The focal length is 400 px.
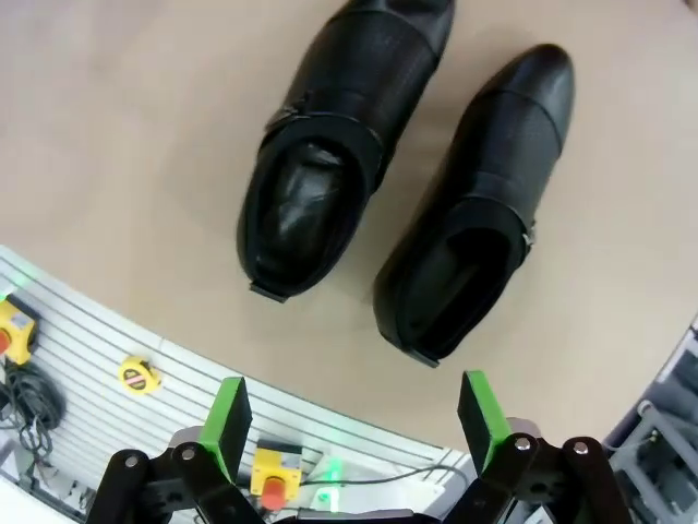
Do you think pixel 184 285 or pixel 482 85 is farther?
pixel 184 285

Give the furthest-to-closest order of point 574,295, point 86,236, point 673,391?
point 673,391 > point 574,295 > point 86,236

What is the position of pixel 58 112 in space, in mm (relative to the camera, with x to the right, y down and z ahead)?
(-267, -142, 274)

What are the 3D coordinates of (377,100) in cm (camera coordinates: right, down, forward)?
(1.8, -10.2, 22.7)

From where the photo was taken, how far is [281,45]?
271 millimetres

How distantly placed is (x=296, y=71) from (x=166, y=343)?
16.25 inches

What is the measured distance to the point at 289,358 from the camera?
0.370 meters

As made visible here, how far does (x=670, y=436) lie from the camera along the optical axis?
1.353m

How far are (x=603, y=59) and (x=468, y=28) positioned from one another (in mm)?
138

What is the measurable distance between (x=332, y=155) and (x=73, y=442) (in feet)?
2.511

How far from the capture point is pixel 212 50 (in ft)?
0.882

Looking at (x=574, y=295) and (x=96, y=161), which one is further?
(x=574, y=295)

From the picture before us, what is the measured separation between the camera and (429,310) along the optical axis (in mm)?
268

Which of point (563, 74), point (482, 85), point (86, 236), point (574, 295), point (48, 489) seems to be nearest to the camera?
point (563, 74)

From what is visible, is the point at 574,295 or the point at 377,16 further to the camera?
the point at 574,295

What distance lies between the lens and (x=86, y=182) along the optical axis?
0.985ft

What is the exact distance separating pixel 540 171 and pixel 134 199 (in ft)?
1.083

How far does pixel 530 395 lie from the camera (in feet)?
1.312

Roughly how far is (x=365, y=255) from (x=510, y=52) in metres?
0.215

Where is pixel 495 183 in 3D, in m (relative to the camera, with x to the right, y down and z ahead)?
(0.093, -0.053, 0.235)

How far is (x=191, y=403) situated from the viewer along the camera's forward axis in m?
0.554

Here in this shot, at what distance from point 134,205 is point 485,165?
0.286 m

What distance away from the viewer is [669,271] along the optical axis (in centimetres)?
35.2
